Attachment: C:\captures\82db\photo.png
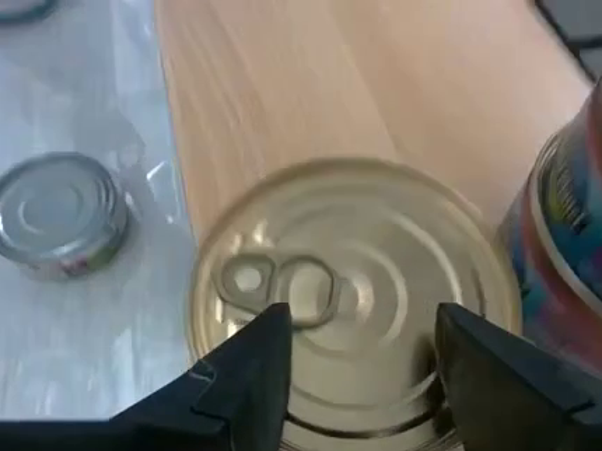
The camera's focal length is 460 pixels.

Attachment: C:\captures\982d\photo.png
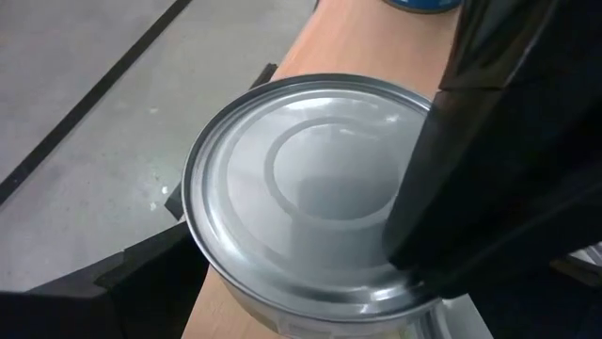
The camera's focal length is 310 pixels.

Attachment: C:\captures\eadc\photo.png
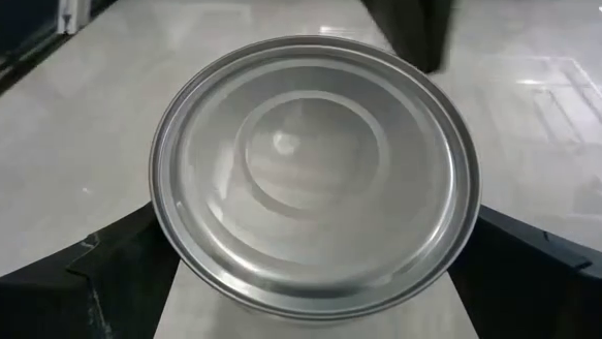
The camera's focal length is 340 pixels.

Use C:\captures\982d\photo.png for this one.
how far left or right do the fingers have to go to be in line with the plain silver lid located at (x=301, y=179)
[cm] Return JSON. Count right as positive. {"right_cm": -1.1}
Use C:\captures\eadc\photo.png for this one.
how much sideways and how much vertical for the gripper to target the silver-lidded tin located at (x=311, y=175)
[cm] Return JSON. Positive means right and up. {"right_cm": -0.3, "up_cm": 1.8}
